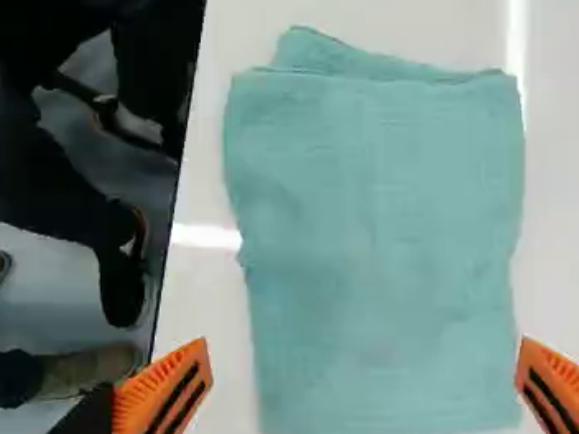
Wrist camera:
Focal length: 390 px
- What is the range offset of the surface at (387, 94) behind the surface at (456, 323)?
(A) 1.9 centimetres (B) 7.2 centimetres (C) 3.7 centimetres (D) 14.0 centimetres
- C
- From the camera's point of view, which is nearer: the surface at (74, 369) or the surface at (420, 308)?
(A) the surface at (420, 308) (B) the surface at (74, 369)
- A
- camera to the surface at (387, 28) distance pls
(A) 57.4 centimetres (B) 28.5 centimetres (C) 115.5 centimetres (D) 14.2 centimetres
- B
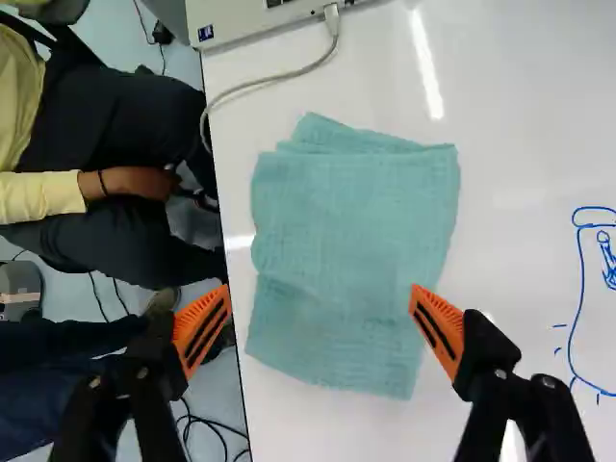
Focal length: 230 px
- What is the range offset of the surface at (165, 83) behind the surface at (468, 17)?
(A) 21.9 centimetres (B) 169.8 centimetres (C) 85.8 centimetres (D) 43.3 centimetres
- A
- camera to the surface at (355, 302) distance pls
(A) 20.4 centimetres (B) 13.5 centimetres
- A
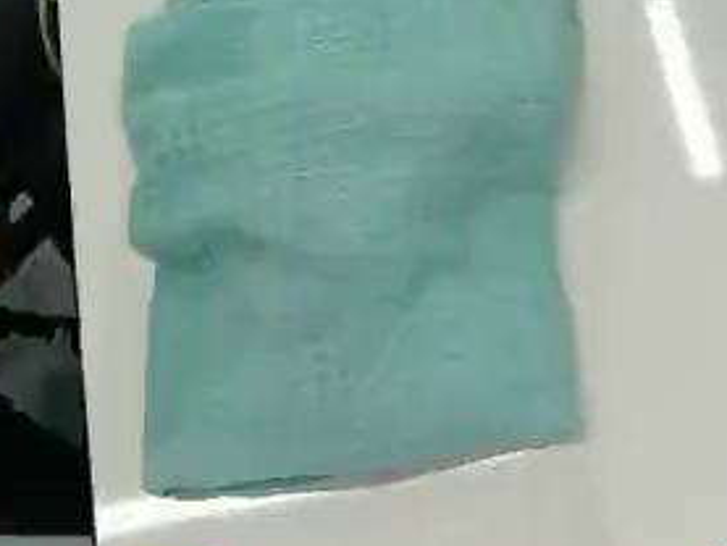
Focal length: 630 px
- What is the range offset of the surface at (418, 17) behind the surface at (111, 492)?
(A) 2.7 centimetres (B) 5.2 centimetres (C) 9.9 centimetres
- B
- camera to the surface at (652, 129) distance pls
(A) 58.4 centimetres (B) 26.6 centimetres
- B
